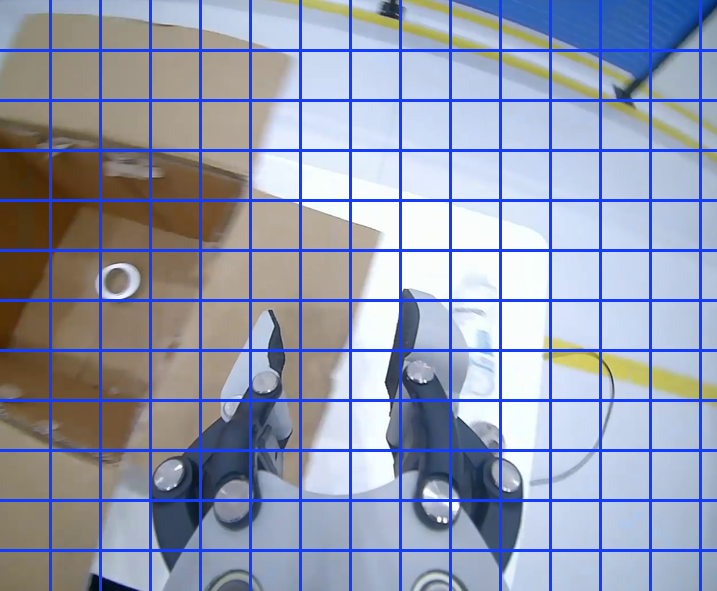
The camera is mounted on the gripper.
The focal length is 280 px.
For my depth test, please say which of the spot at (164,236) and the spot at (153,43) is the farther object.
spot at (164,236)
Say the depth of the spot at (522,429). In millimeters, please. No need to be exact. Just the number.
363
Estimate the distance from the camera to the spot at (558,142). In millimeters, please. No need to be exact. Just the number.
1415
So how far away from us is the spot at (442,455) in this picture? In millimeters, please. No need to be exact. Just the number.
66
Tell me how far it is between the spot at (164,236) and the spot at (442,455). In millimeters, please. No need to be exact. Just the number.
442
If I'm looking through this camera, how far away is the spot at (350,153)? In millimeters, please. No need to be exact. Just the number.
1211
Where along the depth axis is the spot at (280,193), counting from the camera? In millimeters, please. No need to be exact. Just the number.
420
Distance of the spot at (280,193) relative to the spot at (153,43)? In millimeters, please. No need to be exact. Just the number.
214
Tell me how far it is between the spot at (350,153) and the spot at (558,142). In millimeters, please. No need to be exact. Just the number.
1109
